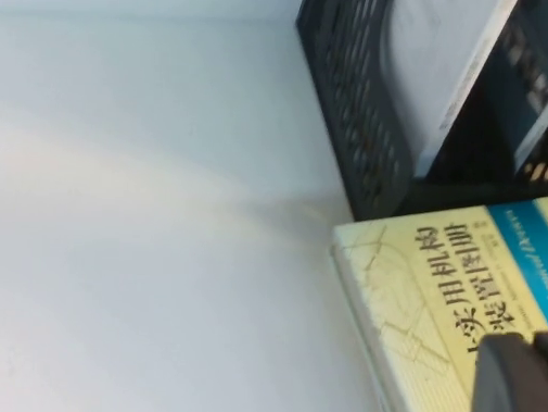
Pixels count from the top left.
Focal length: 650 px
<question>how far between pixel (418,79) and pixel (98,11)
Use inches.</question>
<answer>About 12.2in.</answer>
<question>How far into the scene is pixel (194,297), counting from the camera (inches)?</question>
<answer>About 18.4in.</answer>
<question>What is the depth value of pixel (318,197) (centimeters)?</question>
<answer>About 54.8cm.</answer>
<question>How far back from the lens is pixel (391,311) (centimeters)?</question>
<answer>About 38.6cm.</answer>
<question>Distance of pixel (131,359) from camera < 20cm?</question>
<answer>No.</answer>
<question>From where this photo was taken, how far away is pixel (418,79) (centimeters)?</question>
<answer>About 45.7cm.</answer>
